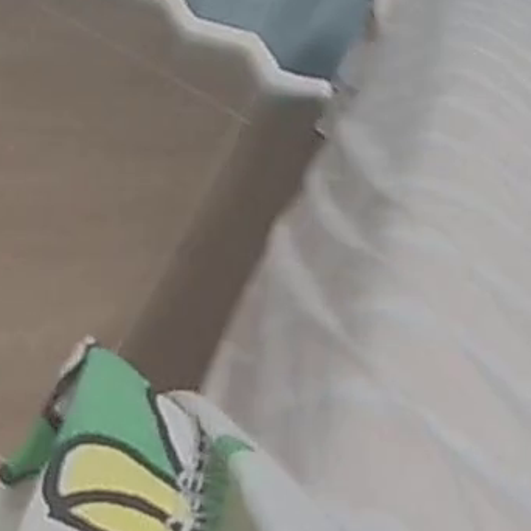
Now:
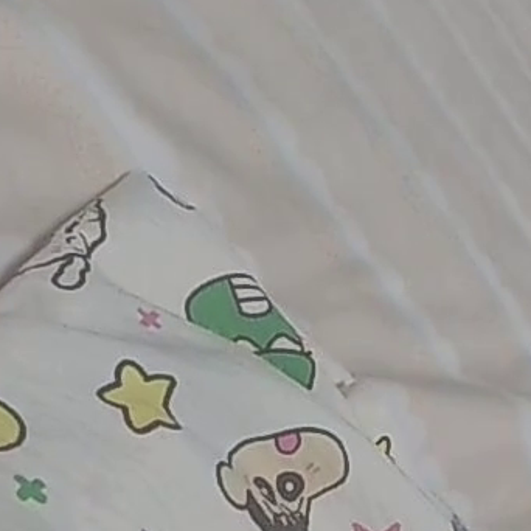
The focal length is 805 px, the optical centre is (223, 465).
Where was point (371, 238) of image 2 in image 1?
out of view
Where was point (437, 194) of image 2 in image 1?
out of view
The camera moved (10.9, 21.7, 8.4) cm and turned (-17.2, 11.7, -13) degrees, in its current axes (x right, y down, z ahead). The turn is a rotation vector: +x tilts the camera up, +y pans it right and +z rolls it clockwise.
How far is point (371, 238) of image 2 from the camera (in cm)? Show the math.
Match in image 1: out of view, so can't triangulate
Depth by eye ~ 36.7 cm
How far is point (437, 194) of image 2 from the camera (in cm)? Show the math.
Match in image 1: out of view, so can't triangulate
Depth by eye ~ 41.6 cm
